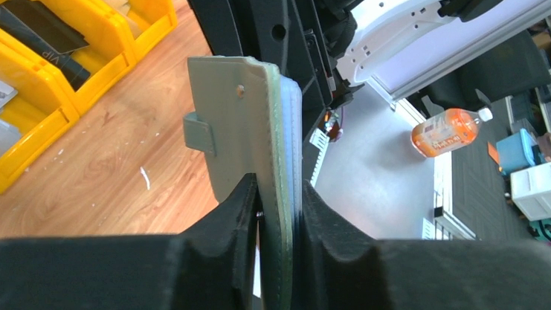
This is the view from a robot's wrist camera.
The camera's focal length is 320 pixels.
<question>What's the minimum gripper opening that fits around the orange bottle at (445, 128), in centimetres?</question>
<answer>Roughly 10.5cm.</answer>
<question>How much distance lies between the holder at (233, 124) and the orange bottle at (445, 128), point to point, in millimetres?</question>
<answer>roughly 852mm</answer>
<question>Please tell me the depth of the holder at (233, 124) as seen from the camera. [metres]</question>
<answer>It's about 0.132m away.</answer>
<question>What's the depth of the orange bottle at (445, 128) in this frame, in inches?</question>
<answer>33.5in, roughly.</answer>
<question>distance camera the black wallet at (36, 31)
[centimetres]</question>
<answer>Depth: 40.4cm.</answer>
